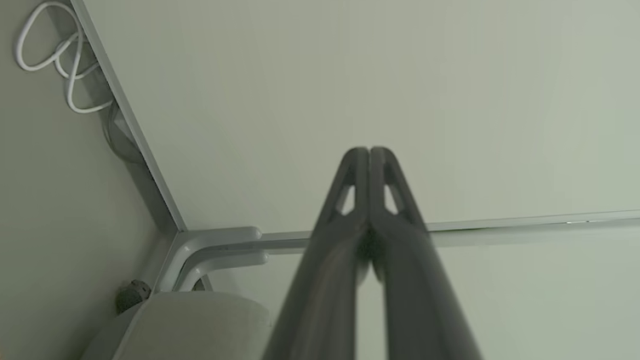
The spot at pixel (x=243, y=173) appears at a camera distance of 870 millimetres.
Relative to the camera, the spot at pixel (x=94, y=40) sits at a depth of 715 millimetres.
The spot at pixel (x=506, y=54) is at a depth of 642 millimetres.
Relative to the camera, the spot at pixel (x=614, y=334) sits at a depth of 1064 millimetres.
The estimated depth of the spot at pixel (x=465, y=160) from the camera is 789 millimetres.
